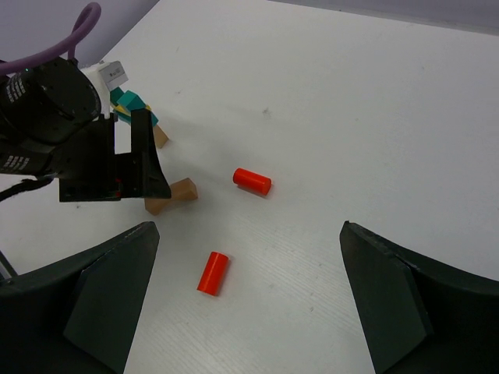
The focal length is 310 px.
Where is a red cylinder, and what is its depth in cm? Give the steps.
Location: (248, 179)
Edges: (234, 174), (270, 187)
Span in the image = √((270 - 234)² + (187 - 174)²) = 38 px
Real span ≈ 5.3 cm
Distance from the camera = focal length · real span / span in the image = 310 · 5.3 / 38 = 43.2 cm
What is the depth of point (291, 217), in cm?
39.9
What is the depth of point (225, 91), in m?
0.549
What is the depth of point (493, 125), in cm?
38.0
